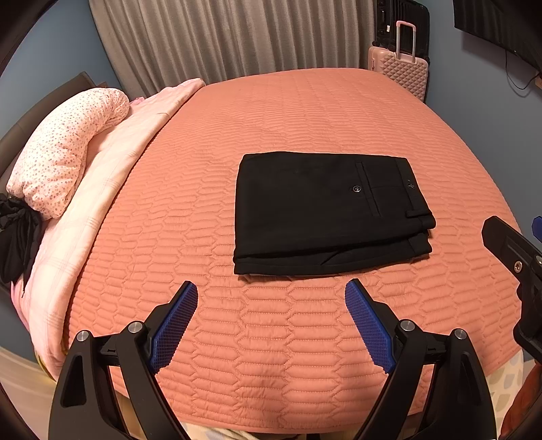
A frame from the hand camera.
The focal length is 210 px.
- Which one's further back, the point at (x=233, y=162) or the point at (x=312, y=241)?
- the point at (x=233, y=162)
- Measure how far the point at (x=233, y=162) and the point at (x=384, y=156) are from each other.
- 0.359 m
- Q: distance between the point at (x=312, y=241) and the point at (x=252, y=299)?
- 0.127 m
